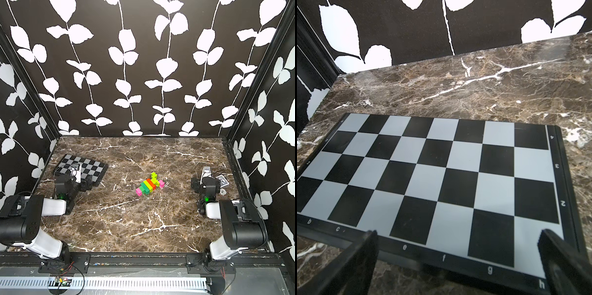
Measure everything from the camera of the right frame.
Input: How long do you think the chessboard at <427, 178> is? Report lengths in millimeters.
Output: 272 millimeters
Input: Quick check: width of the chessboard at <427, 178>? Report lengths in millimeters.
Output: 139 millimeters
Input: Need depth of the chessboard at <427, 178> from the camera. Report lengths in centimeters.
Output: 15.6 centimeters
